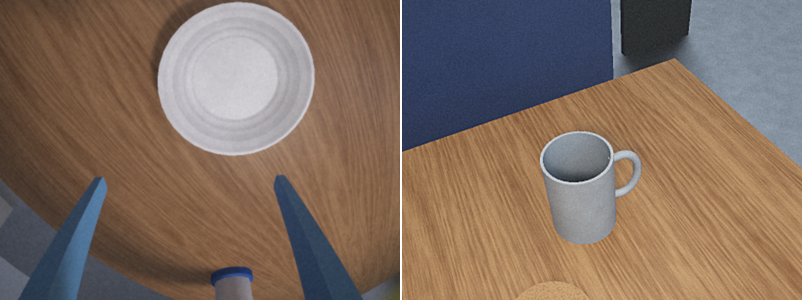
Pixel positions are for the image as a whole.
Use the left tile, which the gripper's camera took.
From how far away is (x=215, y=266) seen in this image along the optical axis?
405 millimetres

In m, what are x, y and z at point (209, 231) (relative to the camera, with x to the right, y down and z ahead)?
(0.015, 0.129, 0.336)

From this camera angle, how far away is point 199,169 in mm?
267

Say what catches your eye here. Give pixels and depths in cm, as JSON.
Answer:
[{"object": "plate", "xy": [236, 79], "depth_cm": 20.3}]

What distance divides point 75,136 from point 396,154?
0.48 m

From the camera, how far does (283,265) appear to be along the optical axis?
0.42 metres

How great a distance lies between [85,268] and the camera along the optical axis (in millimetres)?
1952

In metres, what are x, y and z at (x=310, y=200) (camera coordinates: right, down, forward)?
(0.168, 0.080, 0.306)

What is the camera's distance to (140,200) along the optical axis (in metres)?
0.30

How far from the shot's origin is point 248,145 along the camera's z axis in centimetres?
22.6

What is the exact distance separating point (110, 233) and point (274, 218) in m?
0.27

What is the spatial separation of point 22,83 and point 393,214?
0.73m

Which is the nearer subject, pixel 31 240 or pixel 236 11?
pixel 236 11

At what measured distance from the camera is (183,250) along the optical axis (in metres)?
0.37

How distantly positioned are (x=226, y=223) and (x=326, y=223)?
19.2cm

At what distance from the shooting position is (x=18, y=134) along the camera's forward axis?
0.782ft
